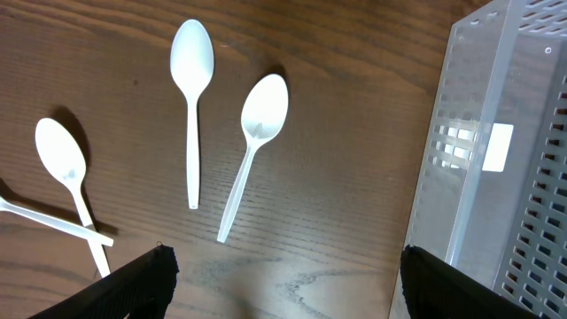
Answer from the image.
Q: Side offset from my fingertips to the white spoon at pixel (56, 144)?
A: For the white spoon at pixel (56, 144): 20.2 cm left.
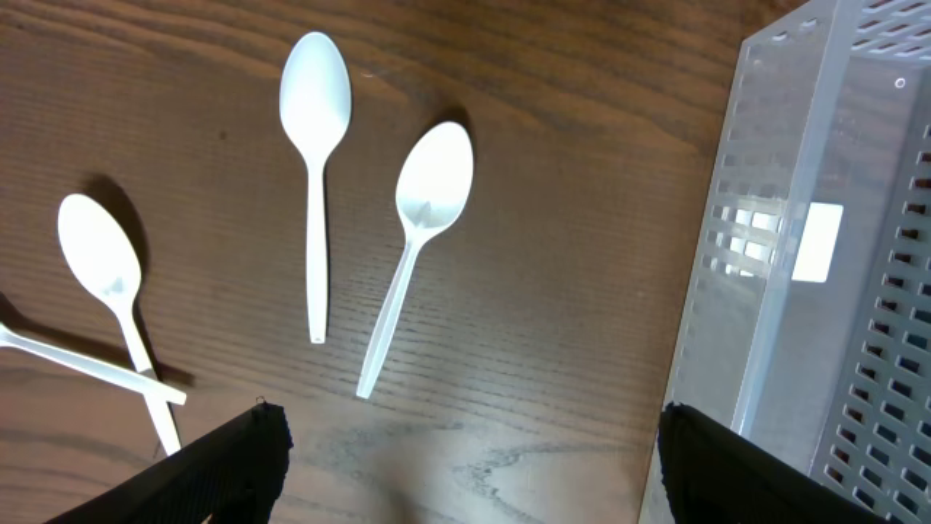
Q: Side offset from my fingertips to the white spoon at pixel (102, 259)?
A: For the white spoon at pixel (102, 259): 20.0 cm left.
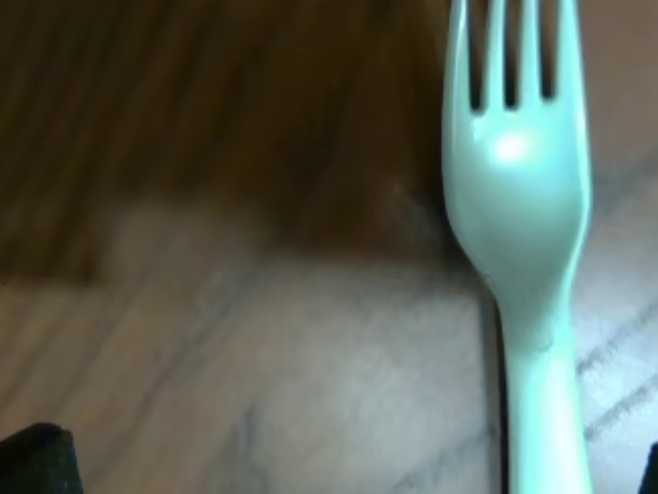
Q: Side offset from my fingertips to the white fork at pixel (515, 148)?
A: For the white fork at pixel (515, 148): 2.7 cm right.
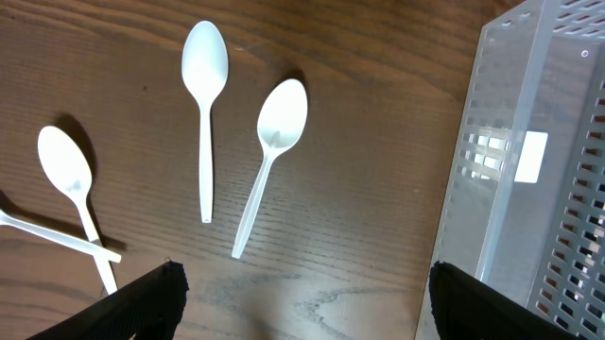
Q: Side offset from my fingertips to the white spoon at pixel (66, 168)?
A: For the white spoon at pixel (66, 168): 20.0 cm left.
